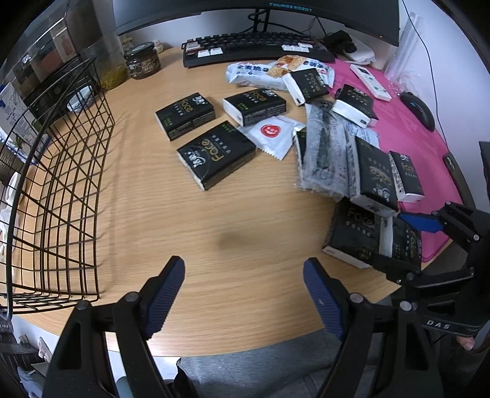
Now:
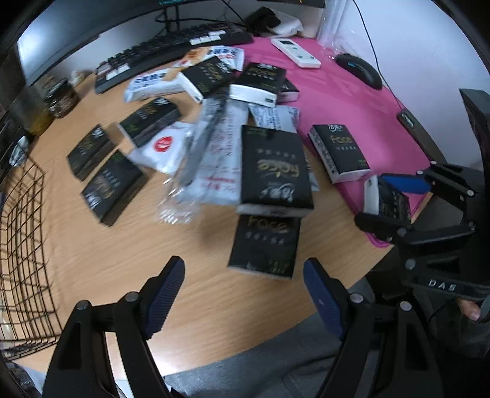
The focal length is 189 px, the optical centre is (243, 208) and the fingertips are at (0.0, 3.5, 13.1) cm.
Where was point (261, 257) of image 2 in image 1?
[355, 243]
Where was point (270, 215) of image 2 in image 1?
[369, 209]
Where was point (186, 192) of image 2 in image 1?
[314, 176]
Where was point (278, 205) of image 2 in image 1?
[380, 202]
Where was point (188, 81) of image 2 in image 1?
[295, 83]
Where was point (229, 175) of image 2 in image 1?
[342, 172]
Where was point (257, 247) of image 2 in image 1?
[353, 235]
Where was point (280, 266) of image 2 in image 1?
[366, 254]
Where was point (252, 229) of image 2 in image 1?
[350, 219]
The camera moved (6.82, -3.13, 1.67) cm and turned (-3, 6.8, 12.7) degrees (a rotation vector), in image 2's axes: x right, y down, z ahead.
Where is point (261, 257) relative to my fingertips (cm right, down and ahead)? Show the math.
In image 1: (355, 243)
Lens distortion: too large to triangulate
Estimated depth ≈ 13.4 cm
Right of the camera = (x - centre x) * depth / focal length = (261 - 243) * 13.4 / 189 = 1.3 cm
Down from the camera = (y - centre y) * depth / focal length = (257 - 208) * 13.4 / 189 = 3.5 cm
Offset = (right, down, depth) - fingertips = (1.3, 3.5, 13.4) - (0.0, 3.5, 13.1) = (1.3, 0.0, 0.3) cm
Between the fingers? yes
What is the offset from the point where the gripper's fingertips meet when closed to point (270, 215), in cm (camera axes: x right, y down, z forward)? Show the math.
In image 1: (369, 209)
Lens distortion: too large to triangulate
Estimated depth ≈ 13.0 cm
Right of the camera = (x - centre x) * depth / focal length = (270 - 243) * 13.0 / 189 = 1.9 cm
Down from the camera = (y - centre y) * depth / focal length = (215 - 208) * 13.0 / 189 = 0.5 cm
Offset = (right, down, depth) - fingertips = (1.9, 0.5, 13.0) - (0.0, 3.5, 13.1) = (1.9, -3.0, -0.1) cm
Between the fingers? no
